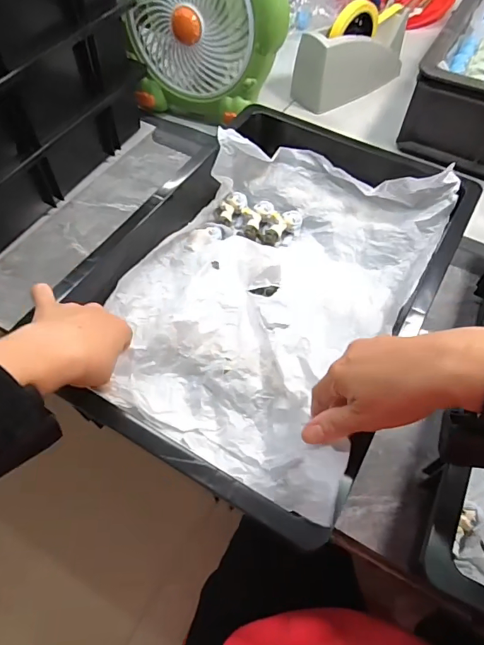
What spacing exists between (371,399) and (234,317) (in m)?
0.207

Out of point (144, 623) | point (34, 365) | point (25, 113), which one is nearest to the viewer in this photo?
point (34, 365)

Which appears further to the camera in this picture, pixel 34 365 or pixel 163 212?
pixel 163 212

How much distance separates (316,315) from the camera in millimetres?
445

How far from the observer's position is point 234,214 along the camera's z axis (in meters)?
0.564

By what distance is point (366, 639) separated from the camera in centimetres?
35.9

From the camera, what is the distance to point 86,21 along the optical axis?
49.7 centimetres

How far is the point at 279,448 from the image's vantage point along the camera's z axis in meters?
0.390

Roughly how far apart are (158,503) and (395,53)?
114.3 cm

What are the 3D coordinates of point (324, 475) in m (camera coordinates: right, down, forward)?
(0.058, 0.108, 0.292)

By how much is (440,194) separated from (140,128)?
45.8 centimetres

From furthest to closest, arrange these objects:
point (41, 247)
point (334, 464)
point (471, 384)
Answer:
point (41, 247)
point (334, 464)
point (471, 384)

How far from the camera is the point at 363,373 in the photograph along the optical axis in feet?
0.892

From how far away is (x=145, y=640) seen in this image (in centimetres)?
98.9

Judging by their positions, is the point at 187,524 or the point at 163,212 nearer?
the point at 163,212

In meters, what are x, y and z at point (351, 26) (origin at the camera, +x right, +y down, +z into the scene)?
(0.168, -0.450, 0.672)

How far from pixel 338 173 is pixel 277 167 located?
80 mm

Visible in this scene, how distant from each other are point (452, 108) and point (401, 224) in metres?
0.213

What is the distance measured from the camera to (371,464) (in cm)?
41.0

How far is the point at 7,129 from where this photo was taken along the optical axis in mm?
466

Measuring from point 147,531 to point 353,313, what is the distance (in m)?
0.950

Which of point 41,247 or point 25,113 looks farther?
point 41,247

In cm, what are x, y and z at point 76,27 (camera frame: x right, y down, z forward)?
(-18.3, -32.4, 48.7)
